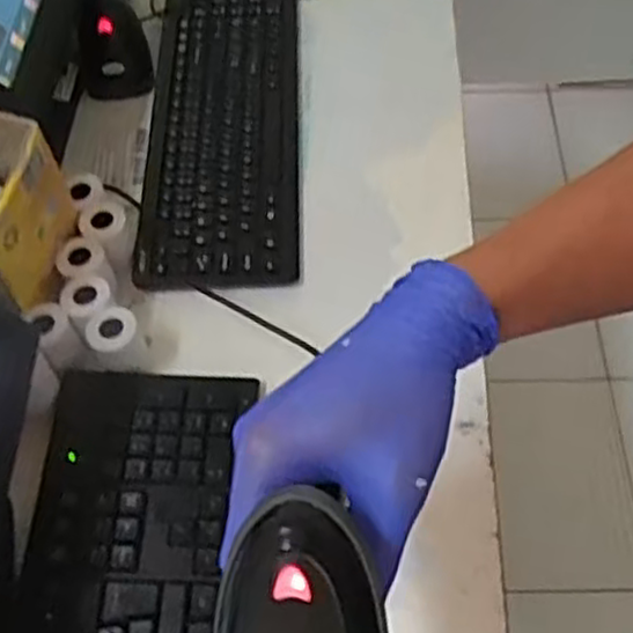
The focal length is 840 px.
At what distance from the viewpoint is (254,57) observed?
2.527 feet

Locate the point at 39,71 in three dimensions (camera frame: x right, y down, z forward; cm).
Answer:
(-25.0, -22.1, 74.8)

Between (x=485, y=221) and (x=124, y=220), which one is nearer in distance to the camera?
(x=124, y=220)

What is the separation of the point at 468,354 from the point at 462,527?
0.239m

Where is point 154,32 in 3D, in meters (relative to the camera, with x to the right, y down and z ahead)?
(-0.158, -0.277, 0.806)

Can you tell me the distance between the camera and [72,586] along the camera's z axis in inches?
21.59

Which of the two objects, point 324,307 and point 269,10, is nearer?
point 324,307

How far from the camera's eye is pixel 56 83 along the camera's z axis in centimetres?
75.9

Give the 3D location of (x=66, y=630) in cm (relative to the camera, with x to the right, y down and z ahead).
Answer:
(-15.8, 19.8, 53.7)

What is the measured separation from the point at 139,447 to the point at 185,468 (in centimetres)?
3.7

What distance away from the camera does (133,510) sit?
577mm

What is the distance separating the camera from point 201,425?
0.609 m

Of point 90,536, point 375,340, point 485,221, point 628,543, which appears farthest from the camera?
point 485,221

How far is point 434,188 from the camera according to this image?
0.715 meters

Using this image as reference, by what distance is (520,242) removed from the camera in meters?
0.377

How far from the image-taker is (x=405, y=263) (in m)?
0.697

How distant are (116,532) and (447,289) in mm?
318

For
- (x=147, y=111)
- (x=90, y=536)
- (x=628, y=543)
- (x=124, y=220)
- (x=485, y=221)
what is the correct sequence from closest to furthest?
(x=90, y=536) < (x=124, y=220) < (x=147, y=111) < (x=628, y=543) < (x=485, y=221)

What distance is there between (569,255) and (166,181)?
42.6cm

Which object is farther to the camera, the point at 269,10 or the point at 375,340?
the point at 269,10

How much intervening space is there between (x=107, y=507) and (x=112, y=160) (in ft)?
1.108

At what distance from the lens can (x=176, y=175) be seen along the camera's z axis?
722 millimetres

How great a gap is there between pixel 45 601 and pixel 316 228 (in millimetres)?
346
